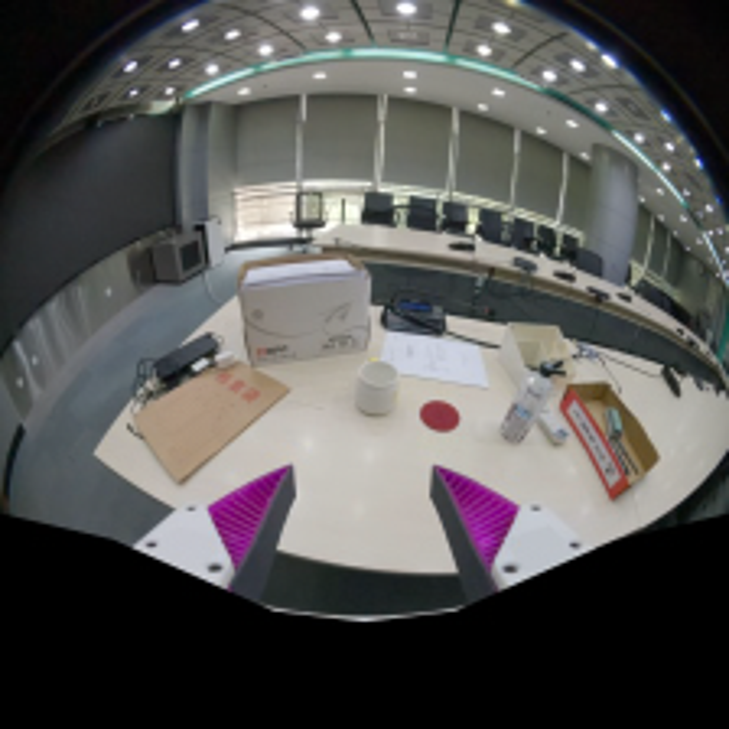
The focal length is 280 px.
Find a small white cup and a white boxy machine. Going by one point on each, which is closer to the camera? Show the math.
Small white cup: pixel (379, 388), depth ≈ 55.4 cm
White boxy machine: pixel (307, 310), depth ≈ 65.4 cm
Depths: 55.4 < 65.4
Answer: small white cup
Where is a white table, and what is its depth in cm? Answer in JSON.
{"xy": [327, 457], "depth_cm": 50.6}
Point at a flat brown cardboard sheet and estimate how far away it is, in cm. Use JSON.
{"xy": [209, 421], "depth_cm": 53.7}
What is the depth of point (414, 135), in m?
3.735
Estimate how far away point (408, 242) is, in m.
2.001
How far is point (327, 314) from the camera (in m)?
0.676
